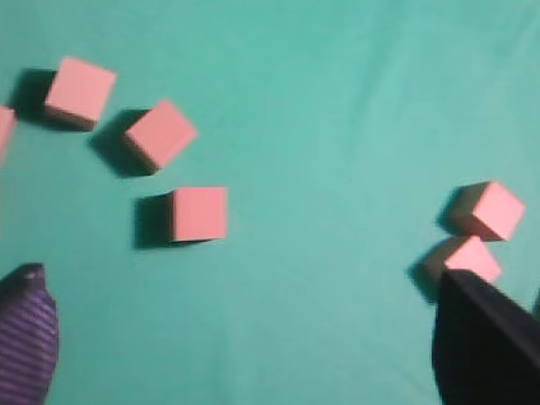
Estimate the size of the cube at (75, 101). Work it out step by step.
Real span ≈ 3.6 cm
Endpoints: (67, 121), (91, 65)
Span in the image = sqrt((91 - 67)^2 + (121 - 65)^2) = 61 px
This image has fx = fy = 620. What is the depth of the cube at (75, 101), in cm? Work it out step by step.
Distance = focal length * real span / span in the image = 620 * 3.6 / 61 = 36.6 cm
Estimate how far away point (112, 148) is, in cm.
38.7
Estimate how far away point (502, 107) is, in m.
0.485
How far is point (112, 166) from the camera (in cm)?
38.5
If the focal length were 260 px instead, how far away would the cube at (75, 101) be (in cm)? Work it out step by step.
Distance = focal length * real span / span in the image = 260 * 3.6 / 61 = 15.3 cm
